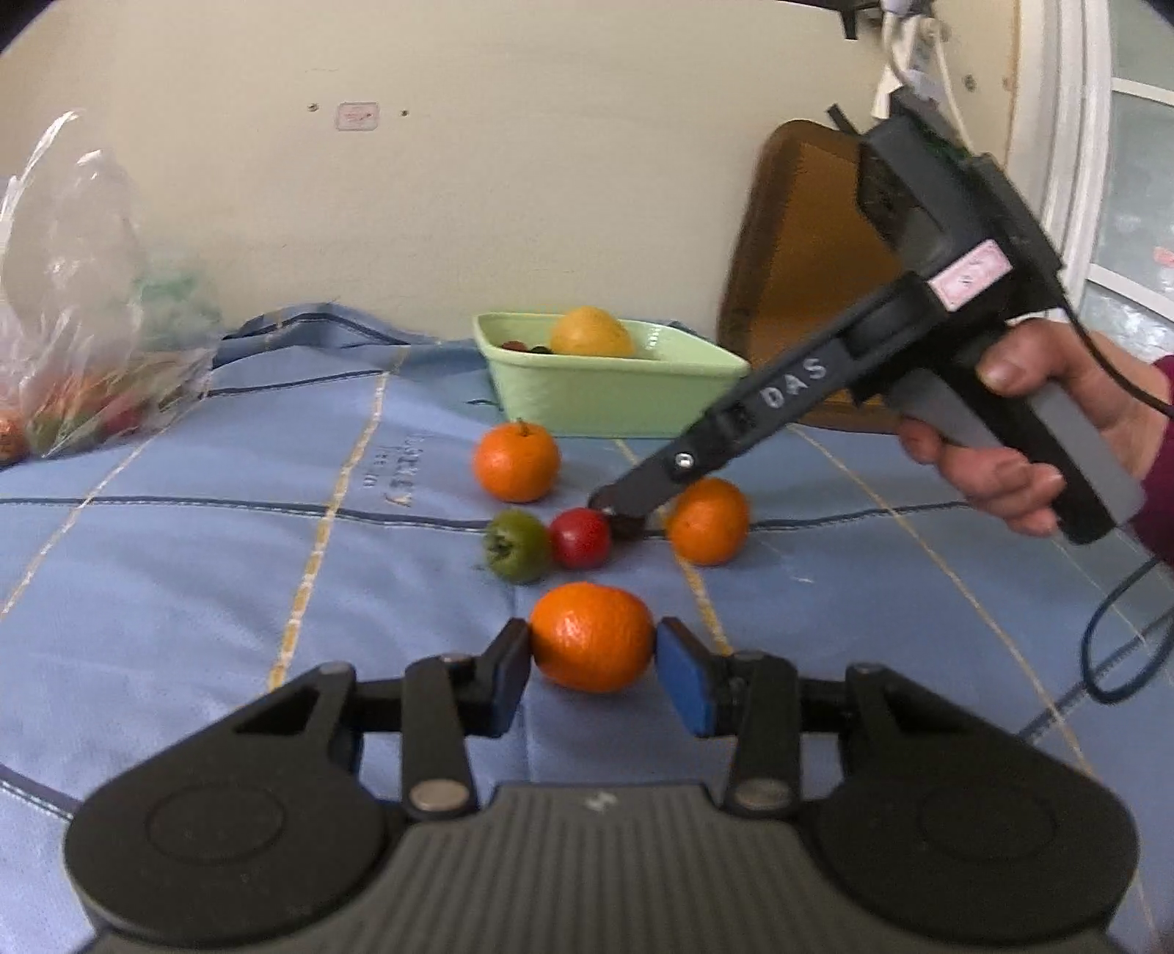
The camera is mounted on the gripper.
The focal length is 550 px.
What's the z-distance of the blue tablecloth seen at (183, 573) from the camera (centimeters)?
17 cm

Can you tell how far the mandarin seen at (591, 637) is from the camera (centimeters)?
14 cm

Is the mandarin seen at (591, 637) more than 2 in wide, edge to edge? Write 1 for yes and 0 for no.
0

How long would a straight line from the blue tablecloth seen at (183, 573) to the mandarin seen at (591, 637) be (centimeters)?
17 cm

